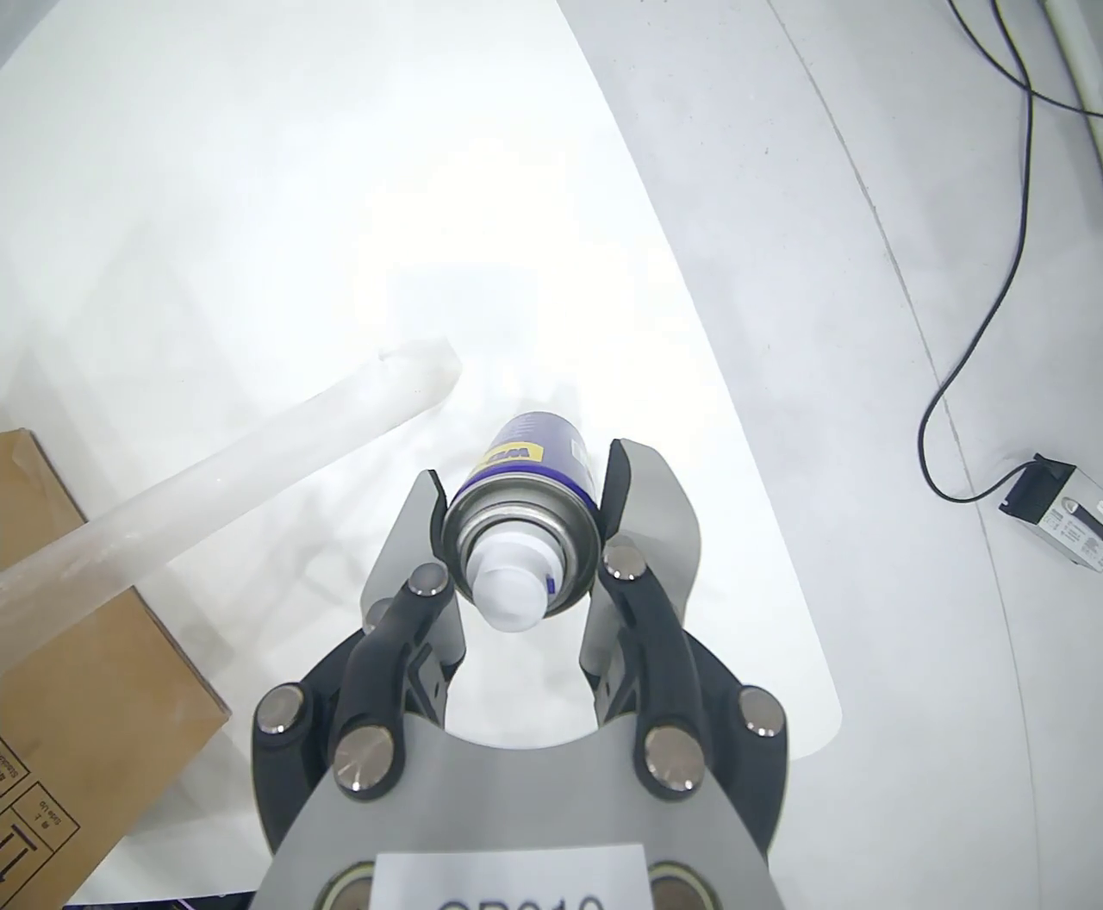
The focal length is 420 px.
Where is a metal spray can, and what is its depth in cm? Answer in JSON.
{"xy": [522, 539], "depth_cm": 9.4}
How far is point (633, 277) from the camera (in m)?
0.195
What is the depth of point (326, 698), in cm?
7.2
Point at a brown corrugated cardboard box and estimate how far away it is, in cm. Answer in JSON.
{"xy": [105, 712], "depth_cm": 22.9}
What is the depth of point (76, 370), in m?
0.228
